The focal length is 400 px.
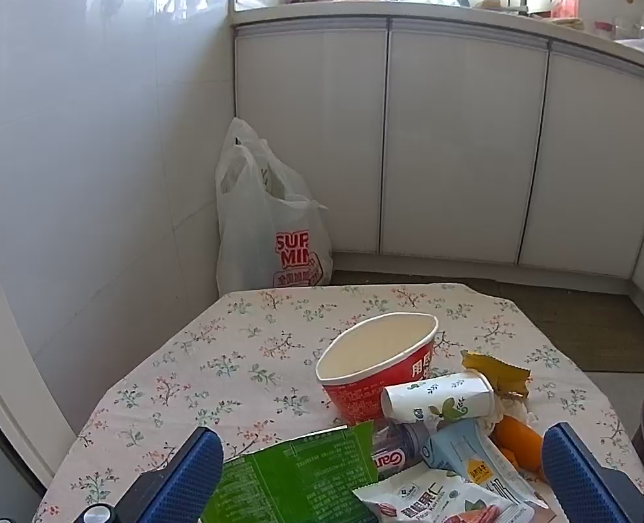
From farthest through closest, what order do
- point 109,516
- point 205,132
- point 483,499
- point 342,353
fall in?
1. point 205,132
2. point 342,353
3. point 483,499
4. point 109,516

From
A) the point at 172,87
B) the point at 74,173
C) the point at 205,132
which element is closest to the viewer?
the point at 74,173

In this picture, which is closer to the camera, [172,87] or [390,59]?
[172,87]

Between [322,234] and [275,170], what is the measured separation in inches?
8.27

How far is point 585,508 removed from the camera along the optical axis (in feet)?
0.209

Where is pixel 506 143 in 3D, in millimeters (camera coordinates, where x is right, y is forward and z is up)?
(468, 939, 325)

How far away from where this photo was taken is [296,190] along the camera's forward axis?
1.004 m

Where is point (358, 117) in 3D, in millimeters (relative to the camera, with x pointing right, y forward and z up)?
(85, 992, 376)

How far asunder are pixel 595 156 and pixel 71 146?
1176 mm

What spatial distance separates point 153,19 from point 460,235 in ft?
3.102

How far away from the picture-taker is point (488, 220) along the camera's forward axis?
1.043 m

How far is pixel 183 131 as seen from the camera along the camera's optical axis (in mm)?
815

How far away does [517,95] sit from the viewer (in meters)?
0.877

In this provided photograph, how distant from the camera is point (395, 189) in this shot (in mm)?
1061

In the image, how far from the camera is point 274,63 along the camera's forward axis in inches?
38.15

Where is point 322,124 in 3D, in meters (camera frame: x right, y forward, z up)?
(-0.007, 1.016, 0.364)

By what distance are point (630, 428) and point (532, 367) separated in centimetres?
45.4

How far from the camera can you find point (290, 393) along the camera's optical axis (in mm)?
427

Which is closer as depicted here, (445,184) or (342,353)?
(342,353)

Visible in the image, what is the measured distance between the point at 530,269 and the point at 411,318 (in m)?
0.861

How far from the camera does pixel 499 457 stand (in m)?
0.277

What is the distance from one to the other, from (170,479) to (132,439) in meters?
0.362

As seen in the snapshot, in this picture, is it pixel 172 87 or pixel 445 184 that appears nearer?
pixel 172 87
